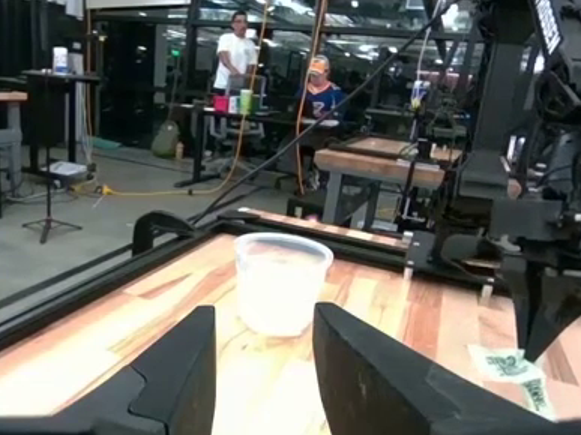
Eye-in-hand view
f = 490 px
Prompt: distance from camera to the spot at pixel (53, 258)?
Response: 2.60 m

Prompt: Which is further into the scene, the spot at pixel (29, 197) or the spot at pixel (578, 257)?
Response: the spot at pixel (29, 197)

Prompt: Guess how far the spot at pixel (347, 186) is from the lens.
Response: 1.99 m

